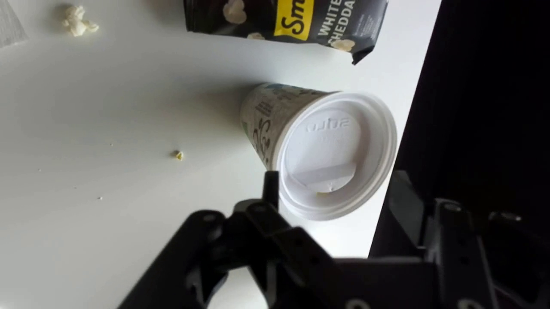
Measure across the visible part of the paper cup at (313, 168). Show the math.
Physical span ≈ 8.6 cm
Edge pixels: (307, 218), (323, 92)
Span in pixels = √((323 - 307)² + (218 - 92)²) = 127 px
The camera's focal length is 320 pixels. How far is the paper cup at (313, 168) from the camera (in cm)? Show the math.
Distance from the camera = focal length · physical span / span in pixels = 320 · 8.6 / 127 = 21.7 cm
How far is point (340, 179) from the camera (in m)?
0.226
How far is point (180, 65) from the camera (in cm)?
25.8
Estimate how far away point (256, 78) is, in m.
0.288
